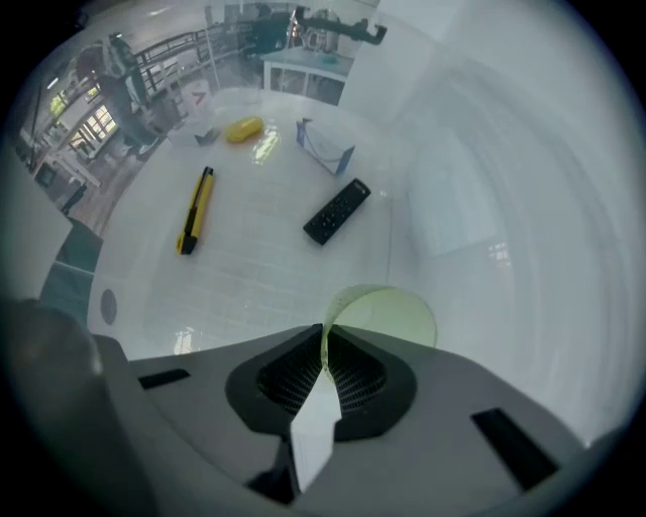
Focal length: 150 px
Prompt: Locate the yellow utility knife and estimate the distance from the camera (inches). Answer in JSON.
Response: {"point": [197, 211], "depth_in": 9}

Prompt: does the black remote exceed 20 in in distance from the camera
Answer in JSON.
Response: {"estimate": false}

